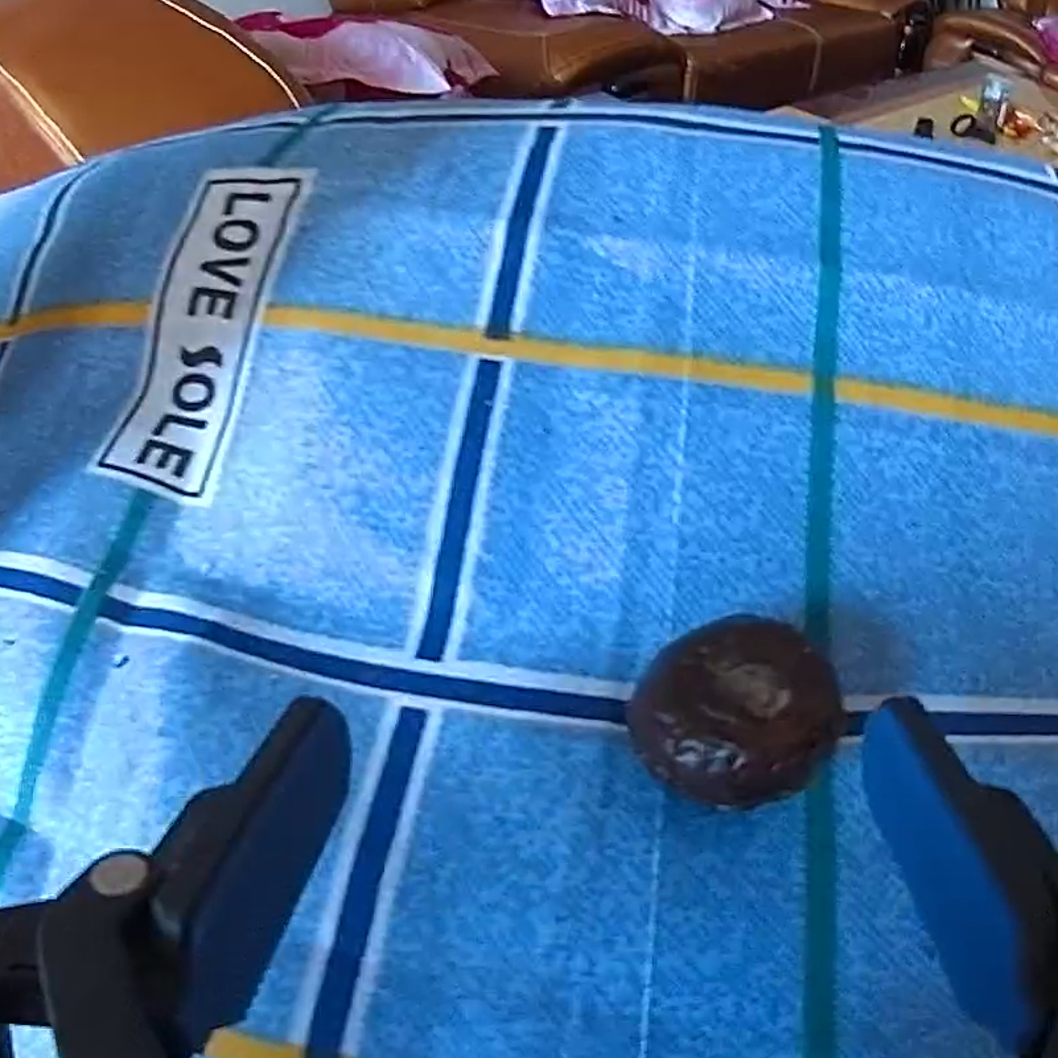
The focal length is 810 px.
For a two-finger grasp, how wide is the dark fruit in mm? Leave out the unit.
37
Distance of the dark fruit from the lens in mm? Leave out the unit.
129
